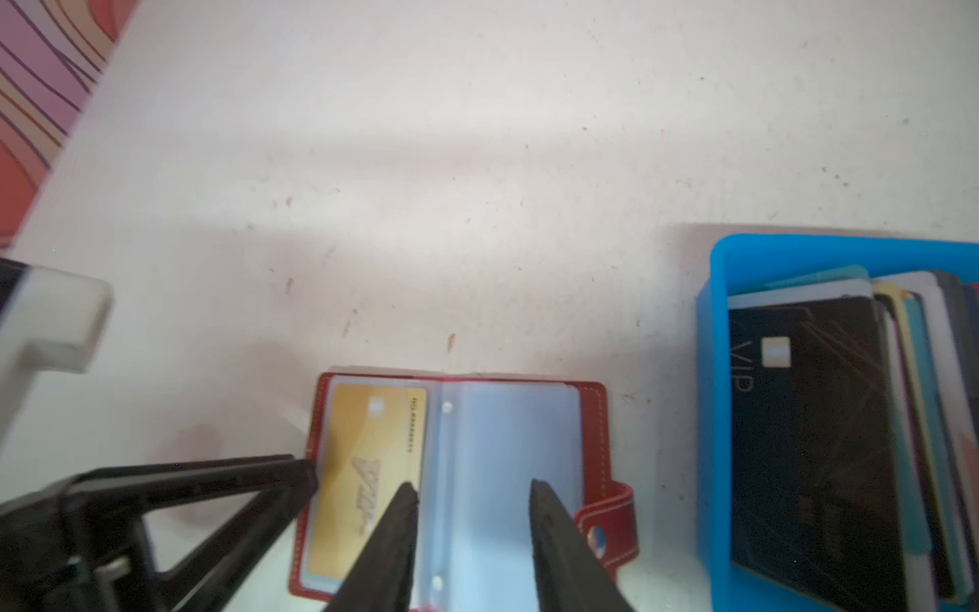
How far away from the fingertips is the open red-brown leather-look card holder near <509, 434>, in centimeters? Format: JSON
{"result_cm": 7.6}
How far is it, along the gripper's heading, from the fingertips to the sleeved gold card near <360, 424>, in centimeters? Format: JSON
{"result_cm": 7.5}
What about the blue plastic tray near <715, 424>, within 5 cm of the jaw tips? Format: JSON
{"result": false}
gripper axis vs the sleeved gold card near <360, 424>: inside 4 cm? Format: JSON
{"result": false}
